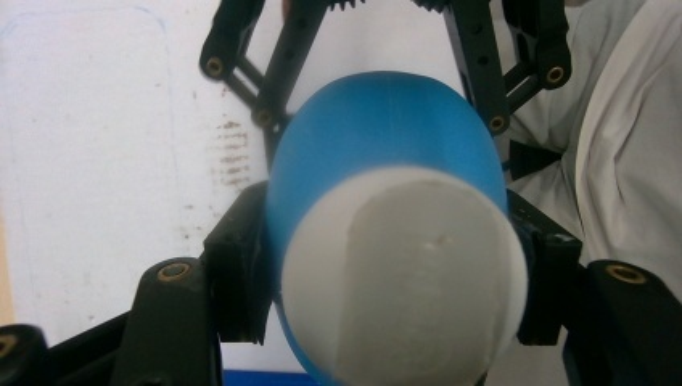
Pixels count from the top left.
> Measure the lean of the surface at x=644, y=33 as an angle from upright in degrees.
72 degrees
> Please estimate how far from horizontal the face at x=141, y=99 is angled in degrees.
0 degrees
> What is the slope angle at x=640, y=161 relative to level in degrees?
37 degrees
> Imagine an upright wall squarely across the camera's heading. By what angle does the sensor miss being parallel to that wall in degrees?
82 degrees
